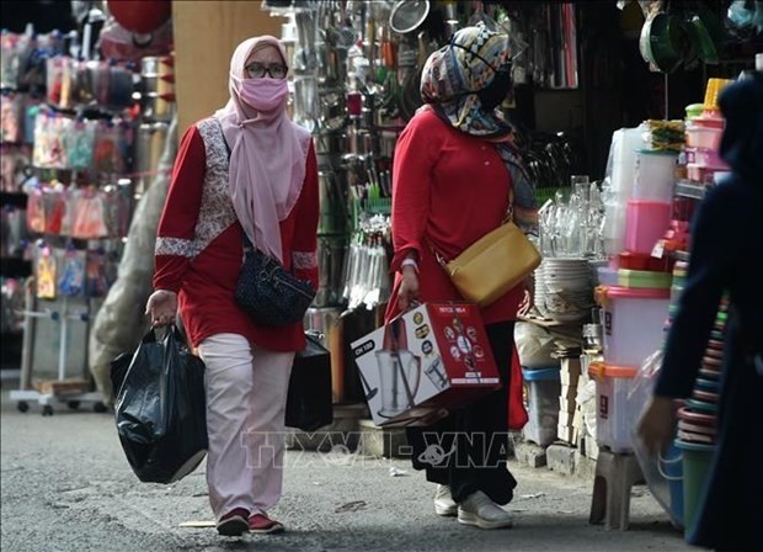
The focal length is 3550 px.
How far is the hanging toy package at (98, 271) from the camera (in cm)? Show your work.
Opposite edges: (96, 251), (96, 297)
Physical size ≈ 31.0 cm
Apparent size = 297 - 251 = 46 px
Depth = focal length × physical size / apparent size = 3550 × 31.0 / 46 = 2392.4 cm
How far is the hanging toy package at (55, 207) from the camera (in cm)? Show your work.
Opposite edges: (55, 186), (55, 235)
Physical size ≈ 33.1 cm
Apparent size = 235 - 186 = 49 px
Depth = focal length × physical size / apparent size = 3550 × 33.1 / 49 = 2398.1 cm
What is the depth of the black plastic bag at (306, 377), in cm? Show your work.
Opposite edges: (315, 335), (304, 431)
Physical size ≈ 38.5 cm
Apparent size = √((315 - 304)² + (431 - 335)²) = 97 px
Depth = focal length × physical size / apparent size = 3550 × 38.5 / 97 = 1409.0 cm
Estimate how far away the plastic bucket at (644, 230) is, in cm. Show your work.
Opposite edges: (647, 200), (647, 254)
Physical size ≈ 18.8 cm
Apparent size = 254 - 200 = 54 px
Depth = focal length × physical size / apparent size = 3550 × 18.8 / 54 = 1235.9 cm
